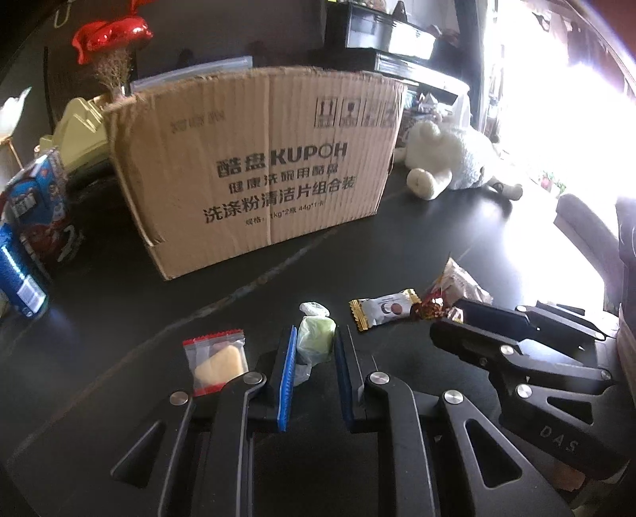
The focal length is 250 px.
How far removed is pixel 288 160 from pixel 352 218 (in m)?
0.108

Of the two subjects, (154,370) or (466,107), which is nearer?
(154,370)

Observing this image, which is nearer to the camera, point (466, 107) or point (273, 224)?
point (273, 224)

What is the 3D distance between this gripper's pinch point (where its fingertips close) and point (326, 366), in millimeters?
37

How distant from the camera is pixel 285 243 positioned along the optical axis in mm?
229

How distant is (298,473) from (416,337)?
12.7 centimetres

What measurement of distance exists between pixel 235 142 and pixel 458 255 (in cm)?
24.1

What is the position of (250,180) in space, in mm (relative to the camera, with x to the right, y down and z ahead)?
(-46, -64, 162)

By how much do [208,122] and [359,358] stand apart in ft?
0.488

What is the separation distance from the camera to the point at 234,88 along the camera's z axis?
0.350ft

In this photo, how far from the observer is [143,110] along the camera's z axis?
8.7cm

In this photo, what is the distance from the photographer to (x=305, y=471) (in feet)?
0.346

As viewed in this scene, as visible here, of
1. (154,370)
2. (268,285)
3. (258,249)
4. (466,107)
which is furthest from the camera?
(466,107)

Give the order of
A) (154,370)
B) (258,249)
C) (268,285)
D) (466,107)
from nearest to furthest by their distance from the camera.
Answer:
1. (154,370)
2. (268,285)
3. (258,249)
4. (466,107)

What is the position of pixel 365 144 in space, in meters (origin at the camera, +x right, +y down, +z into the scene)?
(0.042, -0.107, 0.184)

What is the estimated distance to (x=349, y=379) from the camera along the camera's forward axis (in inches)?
3.21

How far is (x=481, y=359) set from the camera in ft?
0.299

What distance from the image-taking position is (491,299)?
7.44 inches

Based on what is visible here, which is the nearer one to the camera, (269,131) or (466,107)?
(269,131)

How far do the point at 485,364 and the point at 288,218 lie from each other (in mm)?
181

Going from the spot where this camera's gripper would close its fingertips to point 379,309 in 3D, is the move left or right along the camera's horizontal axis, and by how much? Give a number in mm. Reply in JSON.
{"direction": "right", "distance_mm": 47}

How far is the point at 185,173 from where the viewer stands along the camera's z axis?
0.430 ft

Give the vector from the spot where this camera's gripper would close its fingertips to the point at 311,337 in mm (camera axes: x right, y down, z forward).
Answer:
(-2, -1, -9)

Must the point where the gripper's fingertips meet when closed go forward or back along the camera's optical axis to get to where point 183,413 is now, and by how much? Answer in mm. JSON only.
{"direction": "back", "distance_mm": 71}

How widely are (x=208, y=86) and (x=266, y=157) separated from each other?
0.217ft

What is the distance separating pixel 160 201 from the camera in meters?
0.134

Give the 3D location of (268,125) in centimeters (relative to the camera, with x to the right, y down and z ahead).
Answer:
(-3.0, -9.4, 13.6)
